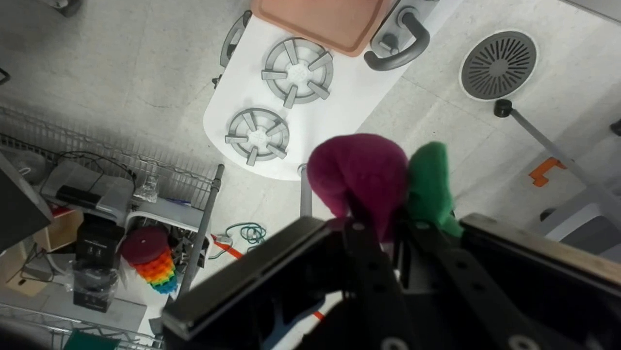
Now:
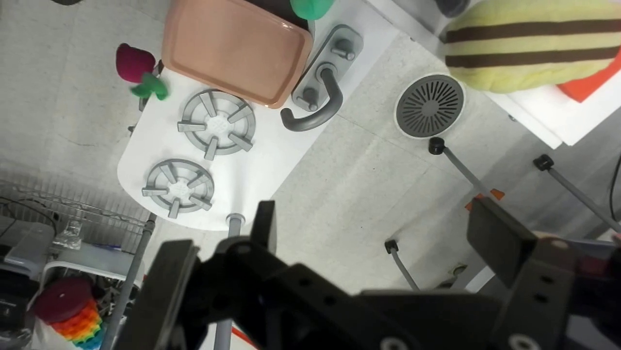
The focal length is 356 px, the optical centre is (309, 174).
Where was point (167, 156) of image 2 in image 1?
[248, 105]
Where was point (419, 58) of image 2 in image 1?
[490, 13]
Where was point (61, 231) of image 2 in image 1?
[140, 185]
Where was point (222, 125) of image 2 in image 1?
[302, 73]
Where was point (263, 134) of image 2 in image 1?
[338, 84]
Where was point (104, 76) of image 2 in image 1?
[179, 39]
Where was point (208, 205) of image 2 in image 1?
[284, 153]
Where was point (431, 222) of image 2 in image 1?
[491, 190]
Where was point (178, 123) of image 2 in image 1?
[262, 71]
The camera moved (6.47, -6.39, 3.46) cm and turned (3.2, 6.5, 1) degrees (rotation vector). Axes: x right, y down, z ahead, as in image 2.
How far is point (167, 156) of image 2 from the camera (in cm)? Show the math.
Match in image 1: (248, 105)
Lens distortion: small
Without the rotation = (248, 105) rotated by (-3.2, -6.5, -1) degrees = (205, 125)
Disparity in x = 205 - 167 = 38 px
Pixels from centre = 205 - 309 = -104 px
Depth = (focal length × move right - pixels from centre × move ahead) / disparity = (356 × 6.47 - (-104) × 3.46) / 38 = (2303.32 - (-359.84)) / 38 = 2663.16 / 38 = 70.1 cm
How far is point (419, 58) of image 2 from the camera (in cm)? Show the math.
Match in image 1: (490, 13)
Lens distortion: small
Without the rotation = (490, 13) rotated by (-3.2, -6.5, -1) degrees = (436, 41)
Disparity in x = 436 - 419 = 17 px
Pixels from centre = 436 - 309 = 127 px
Depth = (focal length × move right - pixels from centre × move ahead) / disparity = (356 × 6.47 - 127 × 3.46) / 17 = (2303.32 - 439.42) / 17 = 1863.9 / 17 = 109.6 cm
